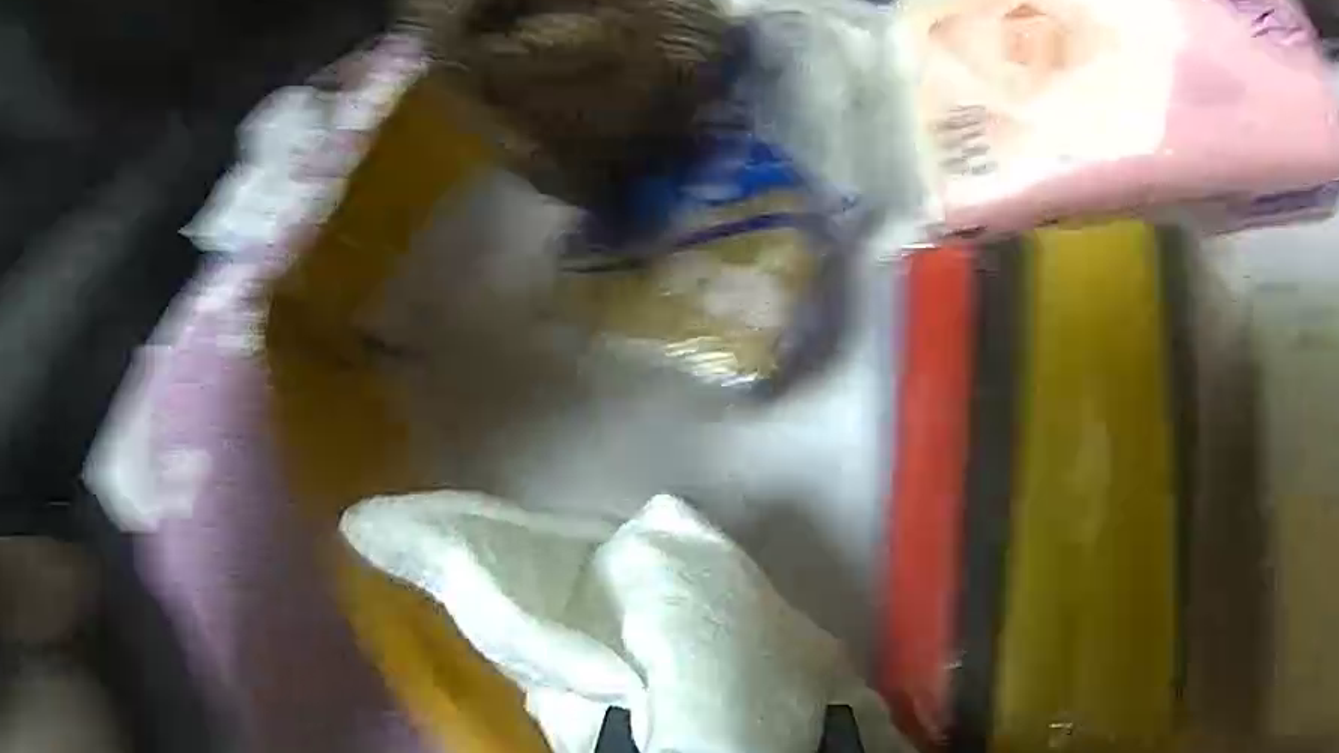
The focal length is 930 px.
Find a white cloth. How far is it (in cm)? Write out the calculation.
Position in the image: (648, 618)
Endpoints: (541, 731), (731, 541)
Apparent size = √((731 - 541)² + (731 - 541)²) = 269 px
Physical size ≈ 3.6 cm
Depth = focal length · physical size / apparent size = 930 · 3.6 / 269 = 12.4 cm
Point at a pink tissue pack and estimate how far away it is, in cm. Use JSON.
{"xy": [1141, 74], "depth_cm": 11.4}
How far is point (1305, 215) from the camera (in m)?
0.122
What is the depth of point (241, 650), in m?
0.200
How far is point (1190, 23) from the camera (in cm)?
11.2
